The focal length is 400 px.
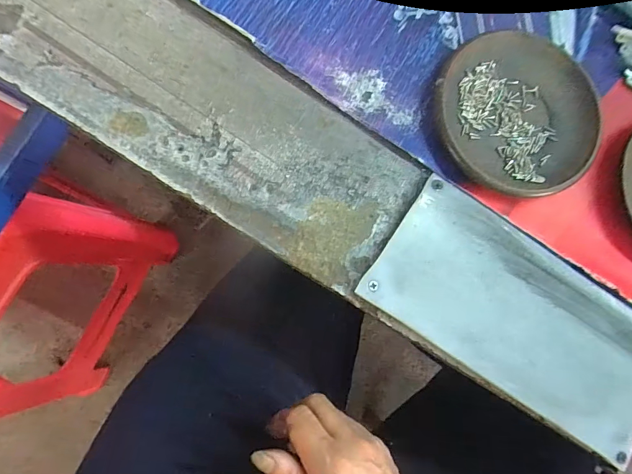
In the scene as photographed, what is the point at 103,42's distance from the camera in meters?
0.255

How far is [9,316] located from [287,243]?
85.1 centimetres

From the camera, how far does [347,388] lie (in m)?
0.429

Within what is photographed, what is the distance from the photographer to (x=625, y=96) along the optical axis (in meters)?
0.299

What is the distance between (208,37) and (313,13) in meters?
0.073

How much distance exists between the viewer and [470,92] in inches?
10.77

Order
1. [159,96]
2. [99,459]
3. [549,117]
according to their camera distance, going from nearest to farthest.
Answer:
[159,96], [549,117], [99,459]

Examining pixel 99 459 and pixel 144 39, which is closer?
pixel 144 39

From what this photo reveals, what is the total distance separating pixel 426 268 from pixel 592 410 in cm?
14.4

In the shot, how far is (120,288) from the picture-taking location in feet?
2.352

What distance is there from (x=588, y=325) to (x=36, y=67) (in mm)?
386

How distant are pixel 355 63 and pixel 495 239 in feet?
0.492

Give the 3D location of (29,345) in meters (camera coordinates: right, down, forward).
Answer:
(-0.592, 0.224, 0.833)

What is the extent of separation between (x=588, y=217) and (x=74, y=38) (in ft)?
1.168

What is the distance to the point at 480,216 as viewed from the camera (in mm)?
265

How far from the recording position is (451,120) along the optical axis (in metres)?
0.266

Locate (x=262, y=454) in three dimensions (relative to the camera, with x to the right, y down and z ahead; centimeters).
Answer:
(-3.5, 14.3, 26.6)

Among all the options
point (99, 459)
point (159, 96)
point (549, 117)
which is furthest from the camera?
point (99, 459)

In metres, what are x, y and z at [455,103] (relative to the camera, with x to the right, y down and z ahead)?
(0.093, -0.089, 0.270)

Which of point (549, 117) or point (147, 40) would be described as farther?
point (549, 117)

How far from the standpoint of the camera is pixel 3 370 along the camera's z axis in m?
0.830

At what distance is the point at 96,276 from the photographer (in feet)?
2.835
